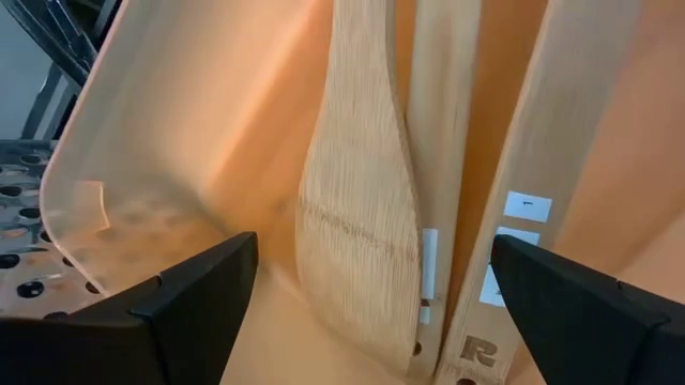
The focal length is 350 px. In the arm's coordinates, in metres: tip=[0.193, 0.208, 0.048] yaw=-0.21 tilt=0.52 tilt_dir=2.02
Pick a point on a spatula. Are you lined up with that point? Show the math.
Spatula: at (359, 203)
Spot straight below the gripper: (389, 251)
Offset right in the image ≈ -0.011 m
Offset up in the image ≈ 0.017 m
Image right, in the arm's axes = (cos(yaw), sin(yaw)) = (cos(-0.21), sin(-0.21)) = (0.978, -0.208)
Image up, in the arm's axes = (-sin(yaw), cos(yaw)) = (0.208, 0.978)
Move = offset right · image right + offset up · image up = -0.011 · (0.978, -0.208) + 0.017 · (0.208, 0.978) = (-0.007, 0.019) m
Target = tip + move = (0.193, 0.208) + (-0.007, 0.019) = (0.186, 0.227) m
Distance to move = √((-0.007)² + 0.019²) = 0.02025 m
Lined up (within 0.02 m)? 0.02025 ≥ 0.02, so no
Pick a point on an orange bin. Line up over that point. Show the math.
Orange bin: at (214, 118)
Spot straight below the gripper: (389, 251)
Offset right in the image ≈ -0.093 m
Offset up in the image ≈ 0.064 m
Image right, in the arm's axes = (cos(yaw), sin(yaw)) = (cos(-0.21), sin(-0.21)) = (0.978, -0.208)
Image up, in the arm's axes = (-sin(yaw), cos(yaw)) = (0.208, 0.978)
Move = offset right · image right + offset up · image up = -0.093 · (0.978, -0.208) + 0.064 · (0.208, 0.978) = (-0.078, 0.082) m
Target = tip + move = (0.193, 0.208) + (-0.078, 0.082) = (0.115, 0.290) m
Distance to move = √((-0.078)² + 0.082²) = 0.113 m
Lined up before moving (within 0.02 m)? 0.113 ≥ 0.02, so no
